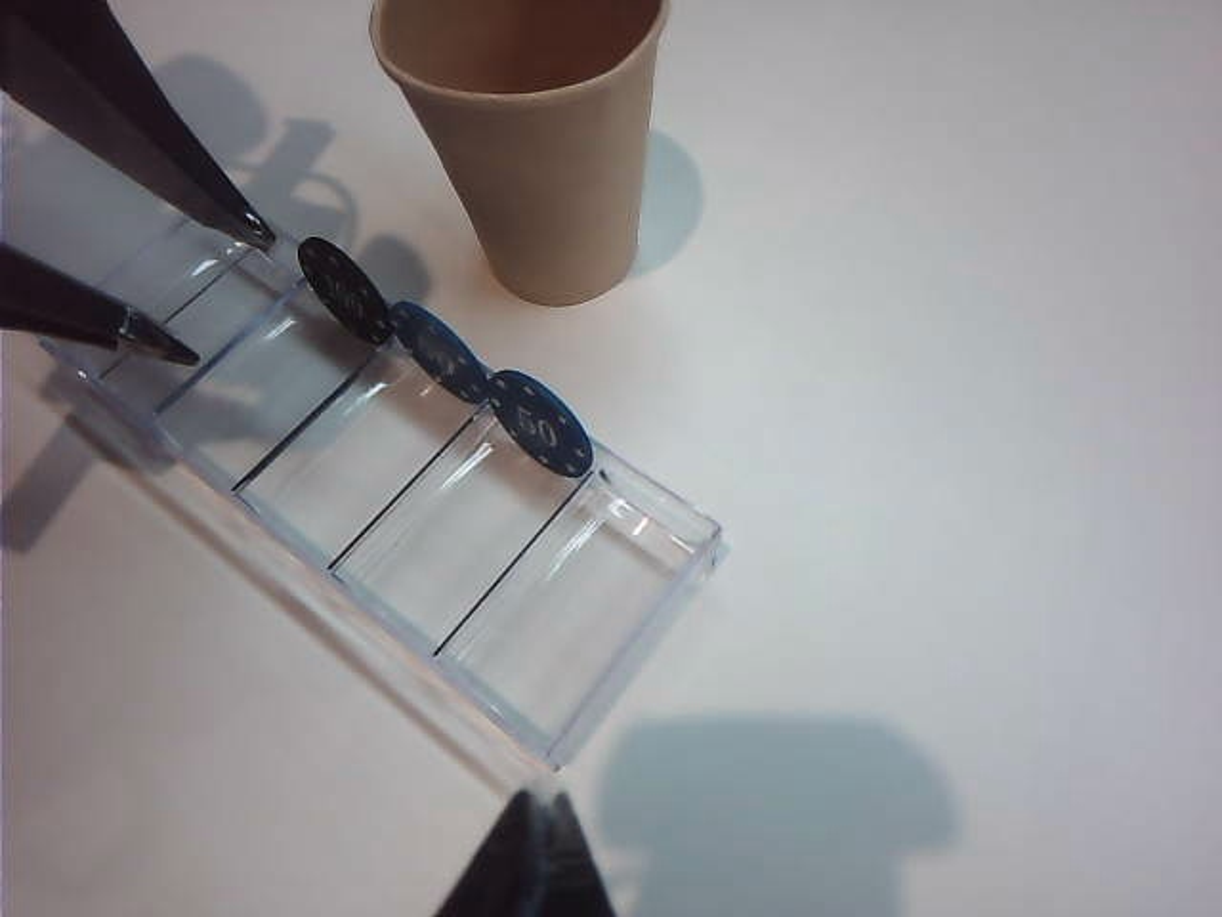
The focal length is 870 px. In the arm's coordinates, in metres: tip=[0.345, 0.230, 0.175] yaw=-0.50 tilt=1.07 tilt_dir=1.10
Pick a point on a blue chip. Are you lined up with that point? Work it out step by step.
Blue chip: at (537, 419)
Spot straight below the gripper: (610, 881)
Error right in the image ≈ -0.022 m
Error up in the image ≈ 0.113 m
Image right, in the arm's axes = (cos(yaw), sin(yaw)) = (cos(-0.50), sin(-0.50)) = (0.878, -0.479)
Image up, in the arm's axes = (-sin(yaw), cos(yaw)) = (0.479, 0.878)
Move = error right * image right + error up * image up = -0.022 * (0.878, -0.479) + 0.113 * (0.479, 0.878) = (0.035, 0.110) m
Target = tip + move = (0.345, 0.230) + (0.035, 0.110) = (0.380, 0.340) m
Length of the move = sqrt(0.035^2 + 0.110^2) = 0.115 m
Lined up (within 0.02 m)? 0.115 >= 0.02, so no
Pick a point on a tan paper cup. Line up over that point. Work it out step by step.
Tan paper cup: at (524, 113)
Spot straight below the gripper: (610, 881)
Error right in the image ≈ -0.021 m
Error up in the image ≈ 0.159 m
Image right, in the arm's axes = (cos(yaw), sin(yaw)) = (cos(-0.50), sin(-0.50)) = (0.878, -0.479)
Image up, in the arm's axes = (-sin(yaw), cos(yaw)) = (0.479, 0.878)
Move = error right * image right + error up * image up = -0.021 * (0.878, -0.479) + 0.159 * (0.479, 0.878) = (0.058, 0.150) m
Target = tip + move = (0.345, 0.230) + (0.058, 0.150) = (0.403, 0.380) m
Length of the move = sqrt(0.058^2 + 0.150^2) = 0.161 m
Lined up before the move (within 0.02 m)? 0.161 >= 0.02, so no
